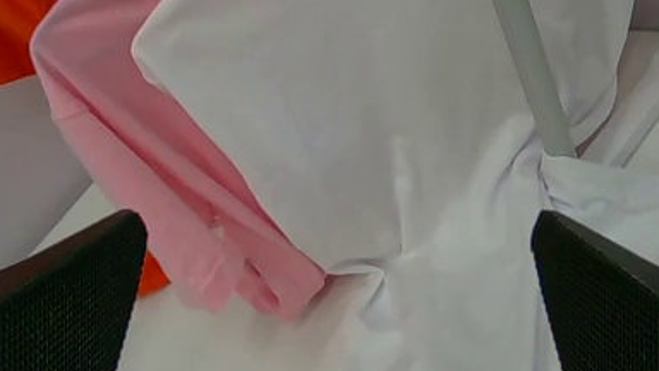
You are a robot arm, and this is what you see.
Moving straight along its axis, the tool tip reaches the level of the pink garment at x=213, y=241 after nineteen centimetres.
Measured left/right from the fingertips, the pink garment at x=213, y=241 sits ten centimetres left.
